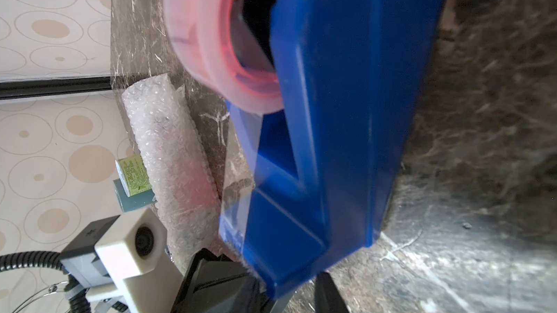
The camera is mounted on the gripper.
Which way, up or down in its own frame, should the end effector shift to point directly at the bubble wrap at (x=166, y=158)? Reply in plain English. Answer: To aim directly at the bubble wrap at (x=166, y=158), the end effector must shift, in its own frame, down.
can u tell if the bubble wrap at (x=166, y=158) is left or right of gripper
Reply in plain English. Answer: Measured against the claw, the bubble wrap at (x=166, y=158) lies left.
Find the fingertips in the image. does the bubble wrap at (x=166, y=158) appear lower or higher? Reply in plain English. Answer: In the image, the bubble wrap at (x=166, y=158) appears higher than the fingertips.
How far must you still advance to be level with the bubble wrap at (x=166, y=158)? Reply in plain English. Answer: Measured along the approach axis, the fingertips are short of the bubble wrap at (x=166, y=158) by 15.8 centimetres.
